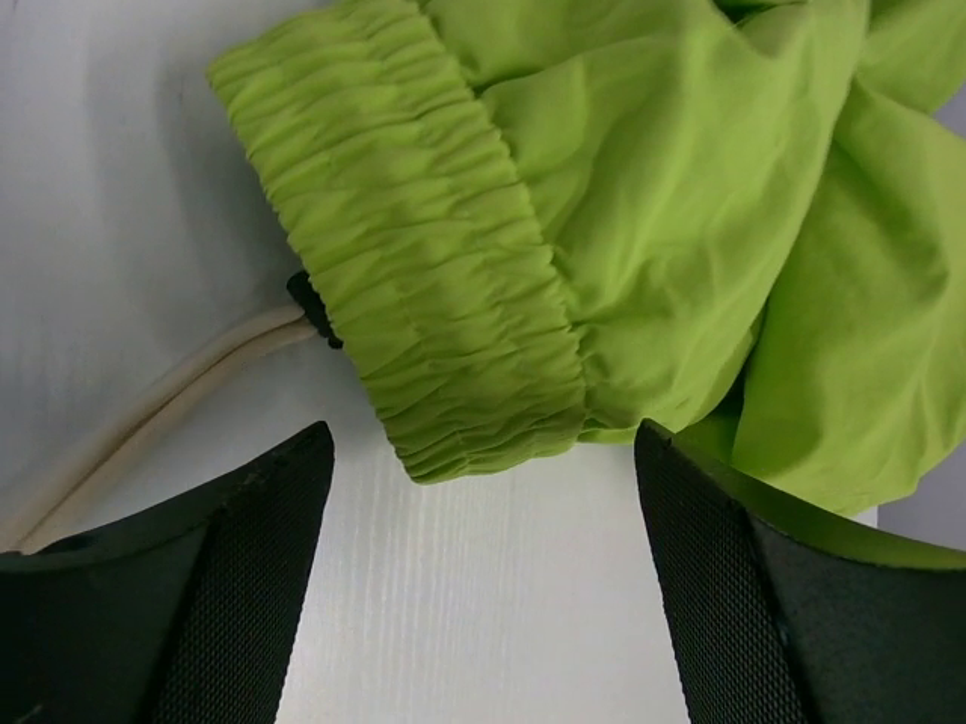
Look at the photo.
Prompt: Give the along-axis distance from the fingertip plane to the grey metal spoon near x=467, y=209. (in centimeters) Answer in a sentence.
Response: I don't see the grey metal spoon anywhere in the frame.

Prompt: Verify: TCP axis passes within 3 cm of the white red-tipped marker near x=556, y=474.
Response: The camera can't see the white red-tipped marker from here.

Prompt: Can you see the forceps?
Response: nope

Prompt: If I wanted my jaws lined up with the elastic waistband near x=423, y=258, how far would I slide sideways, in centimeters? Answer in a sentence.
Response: To line the gripper up with the elastic waistband near x=423, y=258, it needs to move 1.2 cm left.

